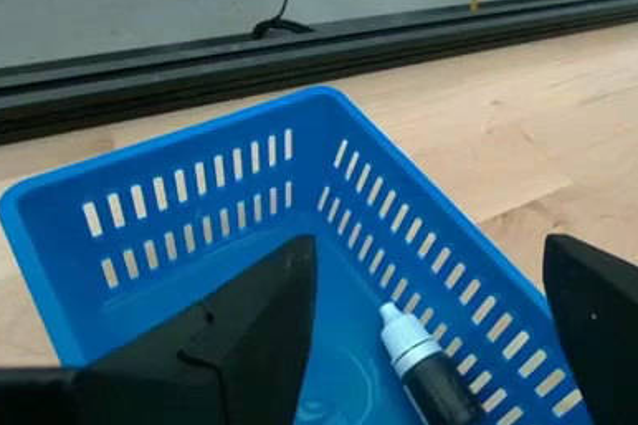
Sweeping your eyes across from the right edge, would the small bottle at (x=447, y=404) be seen after or before the midpoint?
before
If the small bottle at (x=447, y=404) is the target, which direction of camera turn would worsen the aim, left or right?
left
